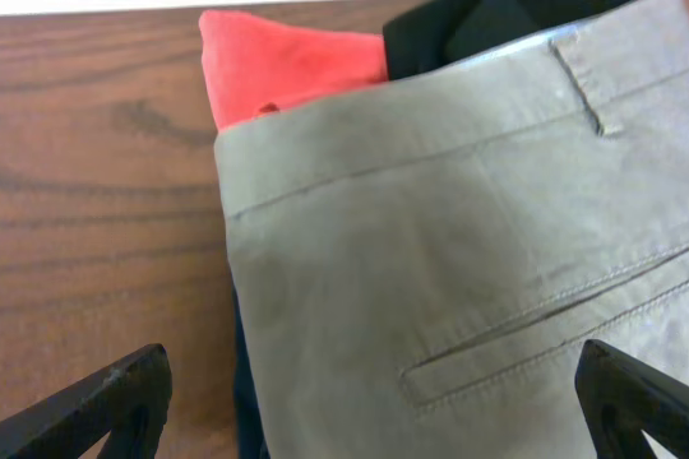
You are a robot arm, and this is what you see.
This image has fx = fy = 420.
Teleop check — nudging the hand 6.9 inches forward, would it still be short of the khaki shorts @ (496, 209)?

no

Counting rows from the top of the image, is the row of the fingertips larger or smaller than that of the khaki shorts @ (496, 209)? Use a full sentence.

The row number is larger for the fingertips.

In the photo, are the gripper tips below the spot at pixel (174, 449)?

No.

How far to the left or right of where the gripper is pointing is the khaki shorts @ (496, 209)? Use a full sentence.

I need to move sideways to line up with the khaki shorts @ (496, 209), and the move is 4.8 centimeters right.

